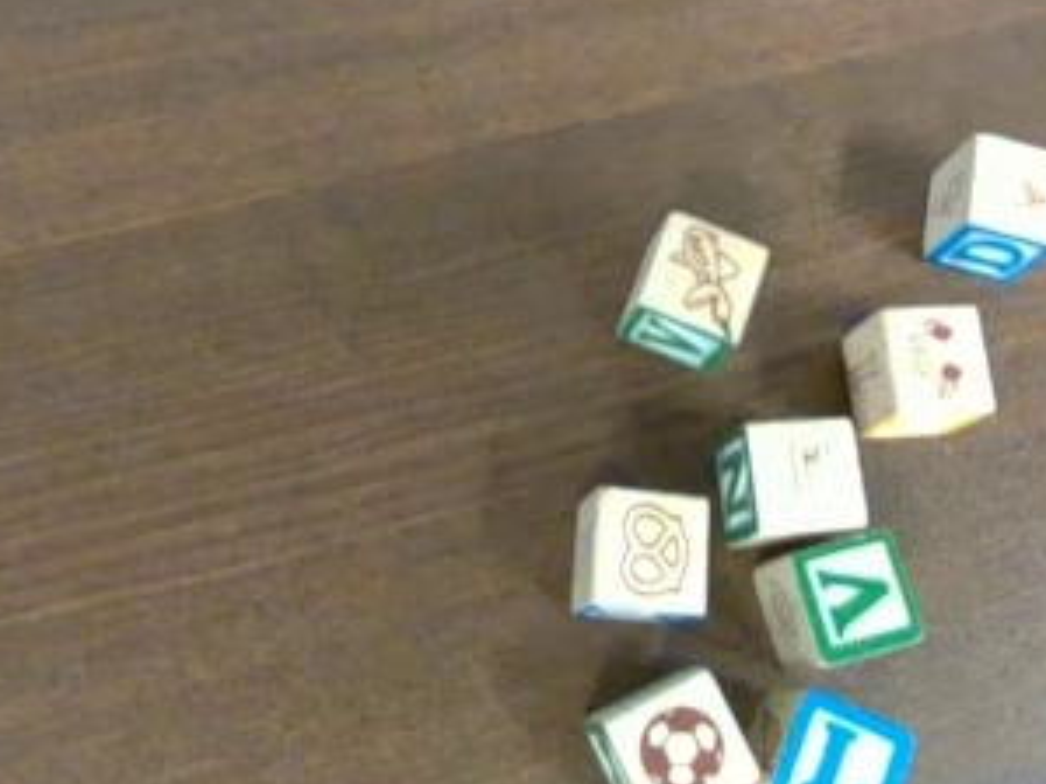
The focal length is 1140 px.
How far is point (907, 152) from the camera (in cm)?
36.9
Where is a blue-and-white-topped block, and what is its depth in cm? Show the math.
Position in the image: (998, 183)
Edge pixels: (988, 278), (1005, 139)
Span in the image = √((1005 - 988)² + (278 - 139)²) = 140 px
Actual span ≈ 4.2 cm
Distance from the camera = focal length × actual span / span in the image = 1140 × 4.2 / 140 = 34.2 cm
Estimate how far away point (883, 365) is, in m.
0.32
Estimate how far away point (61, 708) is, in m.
0.29
